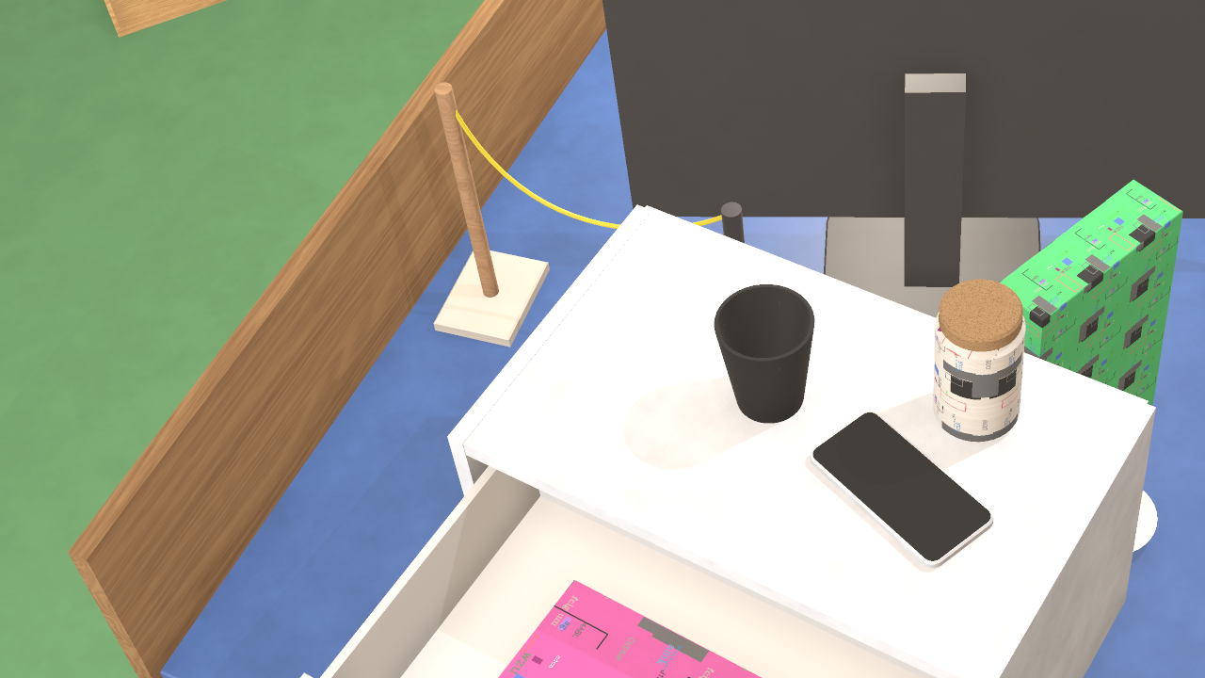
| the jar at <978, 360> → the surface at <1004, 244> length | 2 feet. |
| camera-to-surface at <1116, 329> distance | 6 feet. |
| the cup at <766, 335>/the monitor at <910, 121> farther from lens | The monitor. |
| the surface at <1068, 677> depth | 6 feet. |
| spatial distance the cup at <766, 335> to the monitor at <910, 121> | 1 foot. |
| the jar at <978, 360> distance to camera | 5 feet. |
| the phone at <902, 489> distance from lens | 5 feet. |
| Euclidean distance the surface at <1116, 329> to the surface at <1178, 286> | 1 foot. |
